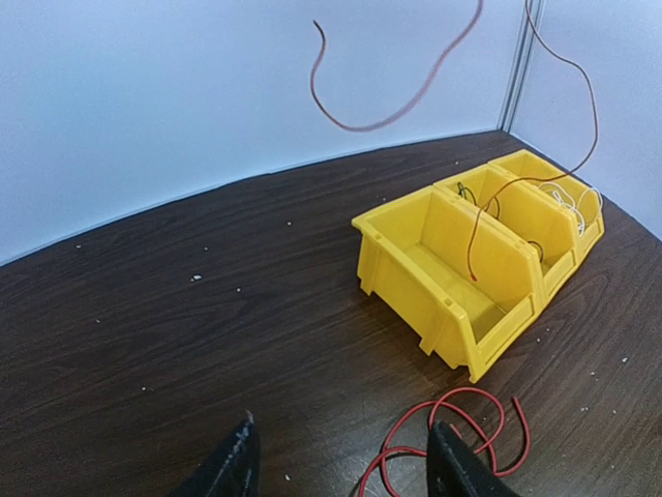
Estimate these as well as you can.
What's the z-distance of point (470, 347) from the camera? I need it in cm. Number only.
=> 25.6
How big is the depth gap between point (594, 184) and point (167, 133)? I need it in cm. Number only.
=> 18.3
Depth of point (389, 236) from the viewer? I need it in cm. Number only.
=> 37.2
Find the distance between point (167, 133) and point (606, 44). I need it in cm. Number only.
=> 84.1
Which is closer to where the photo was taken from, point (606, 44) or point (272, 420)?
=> point (272, 420)
